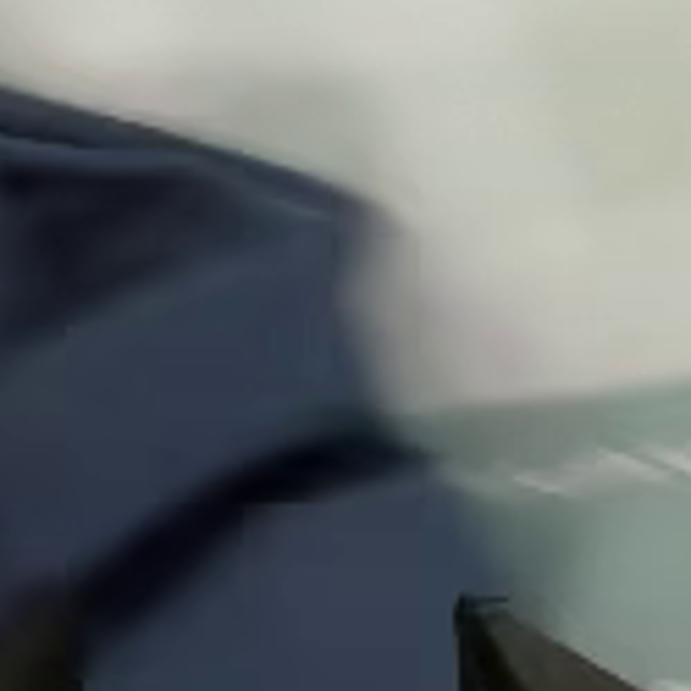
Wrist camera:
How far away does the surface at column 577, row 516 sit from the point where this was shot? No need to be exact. around 32 centimeters
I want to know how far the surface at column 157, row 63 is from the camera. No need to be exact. around 31 centimeters
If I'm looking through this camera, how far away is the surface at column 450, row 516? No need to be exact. around 32 centimeters
